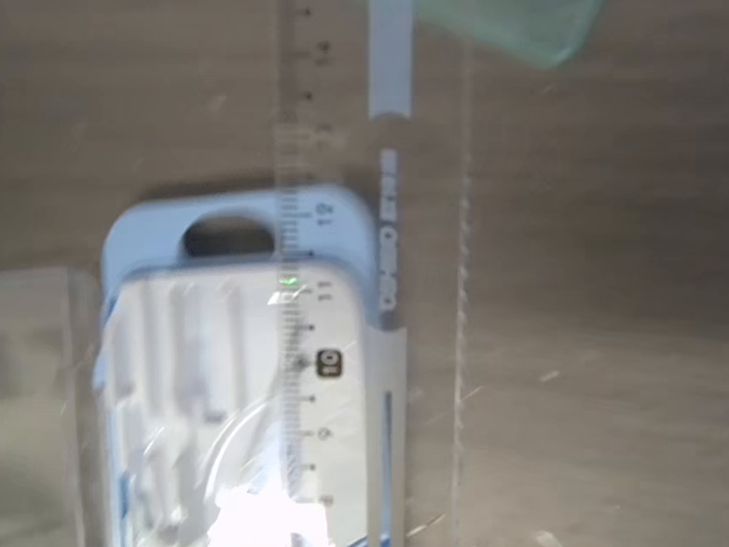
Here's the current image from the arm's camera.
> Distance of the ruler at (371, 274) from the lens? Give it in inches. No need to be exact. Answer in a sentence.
The camera is 8 inches from the ruler at (371, 274).
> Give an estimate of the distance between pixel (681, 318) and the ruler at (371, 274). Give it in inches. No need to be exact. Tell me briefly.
Estimated: 4 inches.
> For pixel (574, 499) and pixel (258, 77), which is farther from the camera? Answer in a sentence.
I think pixel (258, 77).
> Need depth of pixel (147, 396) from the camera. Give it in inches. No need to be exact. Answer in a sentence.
I'd say 8 inches.
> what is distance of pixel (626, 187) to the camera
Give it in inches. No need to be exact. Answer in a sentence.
It's roughly 7 inches from the lens.
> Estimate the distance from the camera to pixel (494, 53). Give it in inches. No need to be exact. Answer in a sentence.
It's about 7 inches away.
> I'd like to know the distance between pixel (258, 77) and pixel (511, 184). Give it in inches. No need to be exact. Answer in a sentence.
That's roughly 4 inches.
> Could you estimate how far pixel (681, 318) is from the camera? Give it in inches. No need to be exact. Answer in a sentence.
I'd estimate 7 inches.
